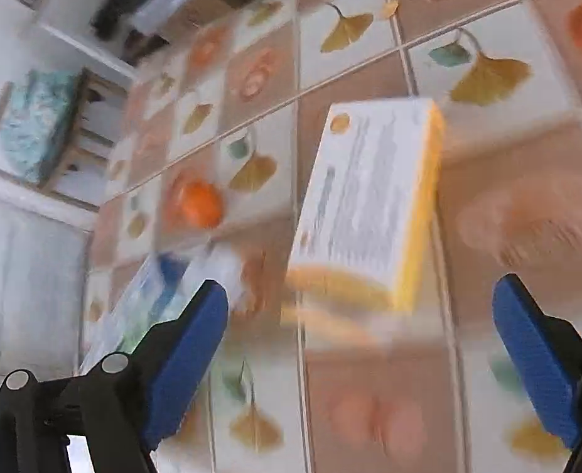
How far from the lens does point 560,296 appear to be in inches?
5.89

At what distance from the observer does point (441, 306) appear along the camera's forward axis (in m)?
0.19

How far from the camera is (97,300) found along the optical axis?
1.513 ft

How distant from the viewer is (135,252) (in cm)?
42.1

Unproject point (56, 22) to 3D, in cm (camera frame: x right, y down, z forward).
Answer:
(-81.8, -65.0, 96.7)

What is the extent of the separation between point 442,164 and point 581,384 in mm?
170

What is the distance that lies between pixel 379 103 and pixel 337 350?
0.487 ft

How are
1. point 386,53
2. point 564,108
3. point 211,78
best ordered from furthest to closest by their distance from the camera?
1. point 211,78
2. point 386,53
3. point 564,108

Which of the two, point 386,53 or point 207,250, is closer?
point 386,53

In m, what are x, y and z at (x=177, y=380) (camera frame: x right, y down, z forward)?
(-0.027, 0.034, 0.085)

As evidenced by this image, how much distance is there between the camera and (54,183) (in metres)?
1.27

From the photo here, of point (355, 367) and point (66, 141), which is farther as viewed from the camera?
point (66, 141)

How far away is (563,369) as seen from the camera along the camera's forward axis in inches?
2.45

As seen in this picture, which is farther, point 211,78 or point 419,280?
point 211,78

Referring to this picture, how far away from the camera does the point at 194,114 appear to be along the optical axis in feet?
1.35

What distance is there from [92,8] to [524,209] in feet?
6.53

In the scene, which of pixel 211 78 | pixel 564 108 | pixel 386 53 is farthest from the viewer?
pixel 211 78

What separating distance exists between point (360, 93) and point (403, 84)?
3.5cm

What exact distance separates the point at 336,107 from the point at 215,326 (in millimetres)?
168

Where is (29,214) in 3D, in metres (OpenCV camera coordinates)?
(-1.277, -0.053, 1.563)

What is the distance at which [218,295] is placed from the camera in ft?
0.38

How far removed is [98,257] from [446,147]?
0.47 m

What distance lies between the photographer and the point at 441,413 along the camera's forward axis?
0.576ft
